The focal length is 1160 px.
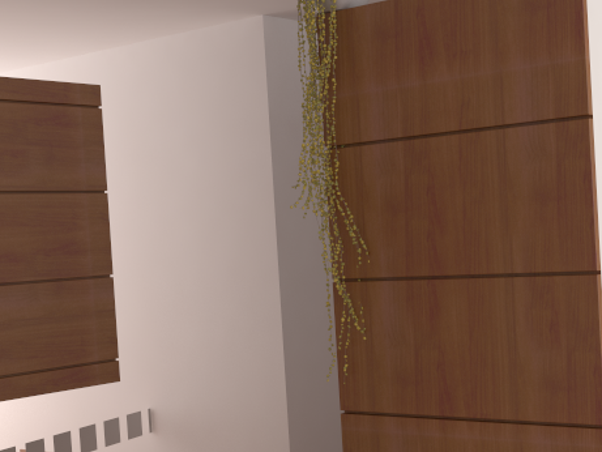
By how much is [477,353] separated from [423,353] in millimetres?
184

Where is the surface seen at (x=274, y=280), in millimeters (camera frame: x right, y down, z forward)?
(-133, 283, 6054)

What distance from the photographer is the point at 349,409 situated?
11.4ft

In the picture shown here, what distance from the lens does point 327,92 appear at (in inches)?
137

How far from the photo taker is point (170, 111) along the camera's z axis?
258 inches

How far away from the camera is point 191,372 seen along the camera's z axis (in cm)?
651

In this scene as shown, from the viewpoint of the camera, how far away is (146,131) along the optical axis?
21.9 feet

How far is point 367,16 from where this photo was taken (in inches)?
134

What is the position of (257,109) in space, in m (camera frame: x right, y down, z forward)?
(-0.22, -0.60, 6.10)

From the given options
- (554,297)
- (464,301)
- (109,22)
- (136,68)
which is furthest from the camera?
(136,68)

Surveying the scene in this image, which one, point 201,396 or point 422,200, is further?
point 201,396

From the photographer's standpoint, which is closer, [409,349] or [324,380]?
[409,349]

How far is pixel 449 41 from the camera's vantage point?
3198mm

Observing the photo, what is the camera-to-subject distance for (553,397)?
3.00 metres

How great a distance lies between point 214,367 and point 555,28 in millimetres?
3810

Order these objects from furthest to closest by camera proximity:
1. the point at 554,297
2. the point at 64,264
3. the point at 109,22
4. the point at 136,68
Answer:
1. the point at 136,68
2. the point at 109,22
3. the point at 64,264
4. the point at 554,297

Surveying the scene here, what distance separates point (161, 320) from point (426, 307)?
358cm

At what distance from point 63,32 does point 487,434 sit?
3.95 metres

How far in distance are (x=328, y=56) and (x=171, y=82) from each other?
3219mm

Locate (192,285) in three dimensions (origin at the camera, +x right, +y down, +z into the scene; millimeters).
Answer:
(-592, 330, 6477)

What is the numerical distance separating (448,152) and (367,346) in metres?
0.64

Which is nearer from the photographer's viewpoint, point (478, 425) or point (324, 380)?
point (478, 425)

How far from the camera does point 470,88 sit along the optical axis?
3155 mm
